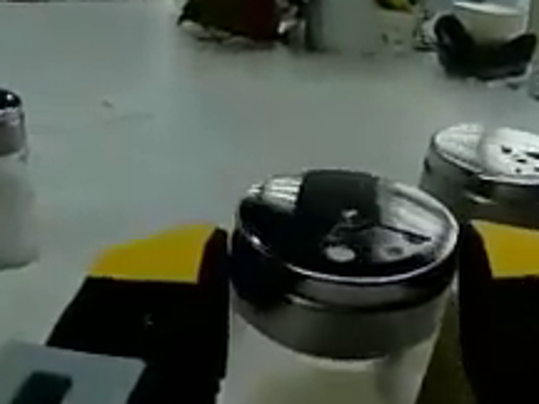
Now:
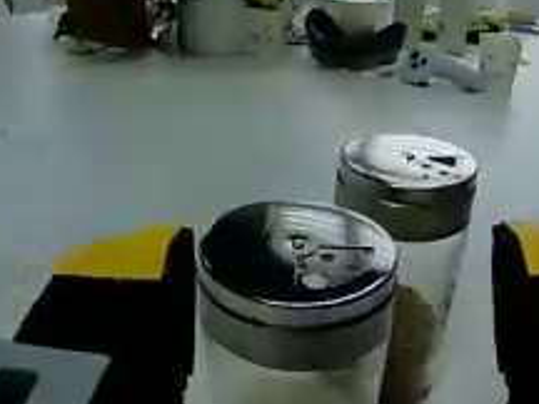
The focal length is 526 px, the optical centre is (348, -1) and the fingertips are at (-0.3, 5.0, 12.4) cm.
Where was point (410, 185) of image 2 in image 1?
[500, 179]
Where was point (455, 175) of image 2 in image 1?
out of view
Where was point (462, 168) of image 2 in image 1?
out of view
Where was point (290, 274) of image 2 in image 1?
[323, 241]
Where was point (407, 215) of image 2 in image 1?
[494, 212]
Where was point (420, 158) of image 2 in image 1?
[516, 152]
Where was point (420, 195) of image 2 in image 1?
[510, 191]
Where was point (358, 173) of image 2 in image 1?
[446, 161]
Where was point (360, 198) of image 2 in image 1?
[446, 188]
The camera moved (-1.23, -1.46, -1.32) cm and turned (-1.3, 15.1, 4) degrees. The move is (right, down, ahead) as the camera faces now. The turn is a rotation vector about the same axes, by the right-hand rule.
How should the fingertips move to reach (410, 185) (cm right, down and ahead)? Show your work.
Match in image 1: (500, 179)
Lens distortion: too large to triangulate
Depth ≈ 17.0 cm
Right of the camera ≈ 2.1 cm
Down from the camera ≈ 6.3 cm
Offset = (right, down, depth) - fingertips = (2.1, 6.3, 17.0) - (-0.3, 5.0, 12.4) = (2.4, 1.3, 4.6) cm
Between the fingers? no
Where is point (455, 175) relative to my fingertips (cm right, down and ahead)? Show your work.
Match in image 1: out of view, so can't triangulate
Depth ≈ 17.9 cm
Right of the camera ≈ 3.8 cm
Down from the camera ≈ 6.4 cm
Offset = (right, down, depth) - fingertips = (3.8, 6.4, 17.9) - (-0.3, 5.0, 12.4) = (4.1, 1.4, 5.5) cm
Between the fingers? no
